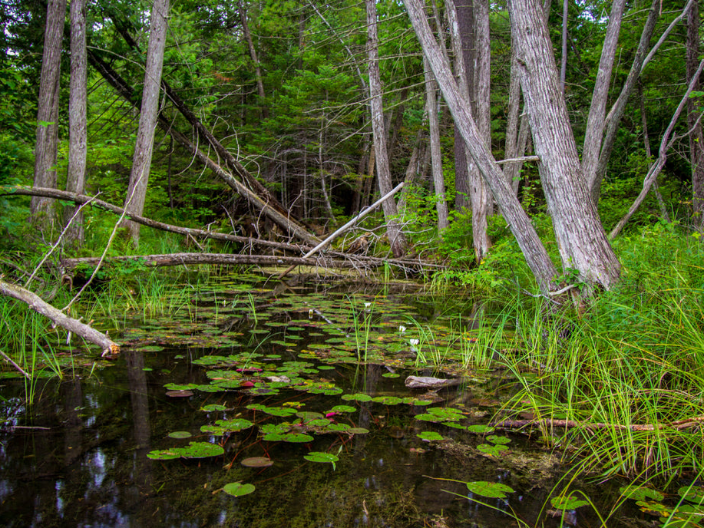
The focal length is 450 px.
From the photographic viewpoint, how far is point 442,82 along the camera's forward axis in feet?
16.9

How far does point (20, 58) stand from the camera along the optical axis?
825 cm

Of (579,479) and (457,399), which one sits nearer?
(579,479)

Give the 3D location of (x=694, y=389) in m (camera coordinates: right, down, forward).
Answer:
(2.02, 0.74, 2.71)

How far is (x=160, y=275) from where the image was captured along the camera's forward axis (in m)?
7.21

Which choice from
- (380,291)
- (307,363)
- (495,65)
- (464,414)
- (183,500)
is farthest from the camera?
(495,65)

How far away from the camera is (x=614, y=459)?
2.22 metres

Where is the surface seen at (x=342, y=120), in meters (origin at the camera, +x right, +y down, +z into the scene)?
(-0.26, -3.92, 12.42)

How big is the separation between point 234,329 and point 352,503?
3.14 meters

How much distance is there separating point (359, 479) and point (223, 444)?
746mm

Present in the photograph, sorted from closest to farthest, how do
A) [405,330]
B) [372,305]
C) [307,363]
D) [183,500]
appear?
[183,500] → [307,363] → [405,330] → [372,305]

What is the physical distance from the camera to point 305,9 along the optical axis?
12.4 meters

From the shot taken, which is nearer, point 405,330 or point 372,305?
point 405,330

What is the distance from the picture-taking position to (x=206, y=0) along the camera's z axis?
12.3 metres

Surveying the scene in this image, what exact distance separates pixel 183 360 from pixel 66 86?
9.57m

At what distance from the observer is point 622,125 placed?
529 inches

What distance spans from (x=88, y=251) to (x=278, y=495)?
17.3 ft

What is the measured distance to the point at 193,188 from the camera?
13460 mm

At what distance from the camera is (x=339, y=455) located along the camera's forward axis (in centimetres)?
231

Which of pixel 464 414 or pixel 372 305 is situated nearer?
pixel 464 414

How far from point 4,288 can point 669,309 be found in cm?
429

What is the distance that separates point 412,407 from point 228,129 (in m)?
12.2

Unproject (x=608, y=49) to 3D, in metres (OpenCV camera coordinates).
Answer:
(3.87, -3.24, 6.94)
